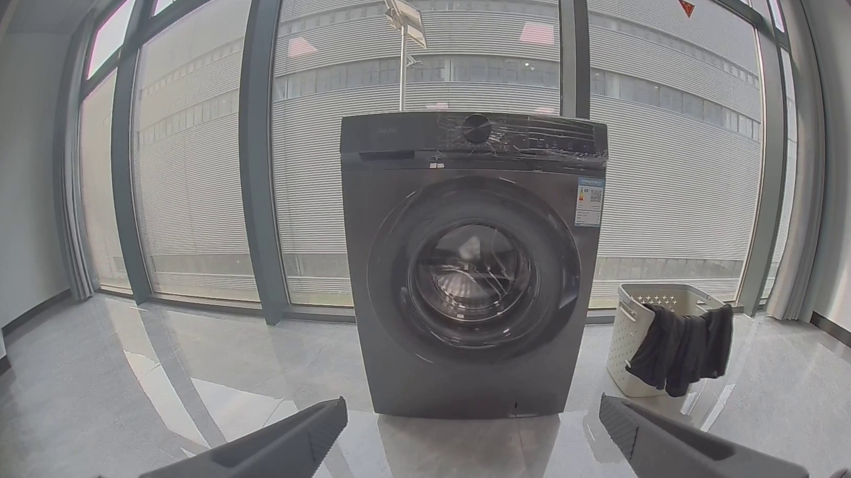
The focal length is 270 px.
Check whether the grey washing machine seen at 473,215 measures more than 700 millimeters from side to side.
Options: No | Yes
No
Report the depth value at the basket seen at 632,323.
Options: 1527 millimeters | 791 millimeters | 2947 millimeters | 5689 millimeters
791 millimeters
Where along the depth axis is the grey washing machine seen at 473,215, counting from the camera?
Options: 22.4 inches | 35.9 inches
22.4 inches
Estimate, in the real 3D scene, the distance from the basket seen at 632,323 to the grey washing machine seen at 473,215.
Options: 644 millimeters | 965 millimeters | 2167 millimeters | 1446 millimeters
644 millimeters
